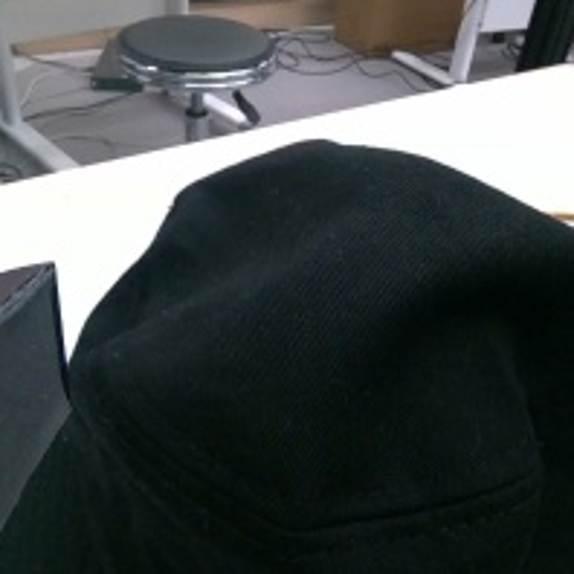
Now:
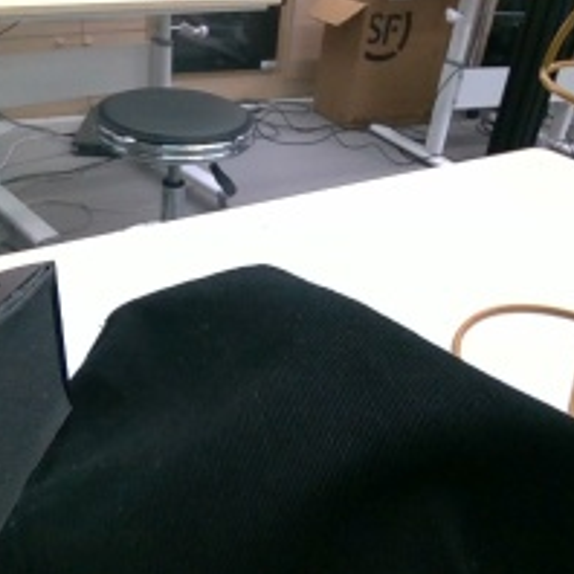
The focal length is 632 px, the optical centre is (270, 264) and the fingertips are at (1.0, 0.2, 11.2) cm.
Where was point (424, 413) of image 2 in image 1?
[488, 239]
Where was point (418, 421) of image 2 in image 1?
[483, 246]
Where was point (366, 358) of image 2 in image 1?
[433, 197]
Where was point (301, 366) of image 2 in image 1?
[373, 208]
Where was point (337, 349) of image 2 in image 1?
[404, 192]
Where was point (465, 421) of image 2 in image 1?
[525, 248]
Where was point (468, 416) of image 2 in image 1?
[527, 243]
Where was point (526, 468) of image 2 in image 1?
[572, 302]
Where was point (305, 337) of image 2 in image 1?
[374, 186]
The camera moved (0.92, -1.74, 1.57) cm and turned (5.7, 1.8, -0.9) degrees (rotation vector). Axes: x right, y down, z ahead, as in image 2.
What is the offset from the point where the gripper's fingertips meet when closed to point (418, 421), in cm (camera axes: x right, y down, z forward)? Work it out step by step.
Match in image 1: (483, 246)
Lens distortion: small
Without the rotation = (483, 246) rotated by (-5.7, -1.8, 0.9) degrees = (461, 312)
Parallax in y = 312 - 421 = -109 px
Pixels from centre = 312 - 264 = 48 px
Depth = (focal length × move down - pixels from centre × move ahead) / parallax = (632 × (-1.74) - 48 × 1.57) / (-109) = (-1099.68 - 75.36) / (-109) = -1175.04 / (-109) = 10.8 cm
Right of the camera = (x - centre x) × depth / focal length = (418 - 270) × 10.8 / 632 = 2.5 cm
Down from the camera = (y - centre y) × depth / focal length = (421 - 264) × 10.8 / 632 = 2.7 cm
Offset = (right, down, depth) - fingertips = (2.5, 2.7, 10.8) - (1.0, 0.2, 11.2) = (1.5, 2.5, -0.4) cm
Between the fingers? no
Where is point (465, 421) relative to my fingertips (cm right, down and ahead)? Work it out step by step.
Match in image 1: (525, 248)
Lens distortion: small
Without the rotation = (525, 248) rotated by (-5.7, -1.8, 0.9) degrees = (503, 315)
Parallax in y = 315 - 421 = -106 px
Pixels from centre = 315 - 264 = 51 px
Depth = (focal length × move down - pixels from centre × move ahead) / parallax = (632 × (-1.74) - 51 × 1.57) / (-106) = (-1099.68 - 80.07) / (-106) = -1179.75 / (-106) = 11.1 cm
Right of the camera = (x - centre x) × depth / focal length = (465 - 270) × 11.1 / 632 = 3.4 cm
Down from the camera = (y - centre y) × depth / focal length = (421 - 264) × 11.1 / 632 = 2.8 cm
Offset = (right, down, depth) - fingertips = (3.4, 2.8, 11.1) - (1.0, 0.2, 11.2) = (2.4, 2.6, -0.1) cm
Between the fingers? no
